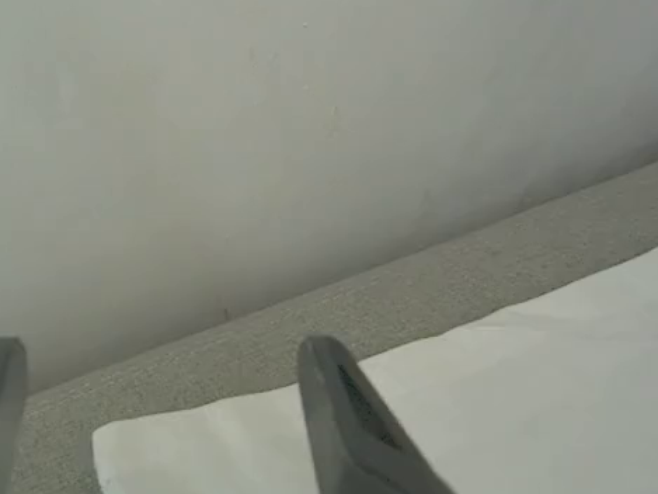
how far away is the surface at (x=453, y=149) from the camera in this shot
The depth is 18.7 in.
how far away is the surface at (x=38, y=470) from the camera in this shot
The depth is 8.4 in.
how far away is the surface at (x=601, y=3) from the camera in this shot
The depth is 17.5 in.
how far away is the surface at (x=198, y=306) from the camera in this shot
The depth is 17.5 in.
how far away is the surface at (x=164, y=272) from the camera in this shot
The depth is 16.0 in.
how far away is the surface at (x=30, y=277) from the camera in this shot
The depth is 13.8 in.
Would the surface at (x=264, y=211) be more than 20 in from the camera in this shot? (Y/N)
N
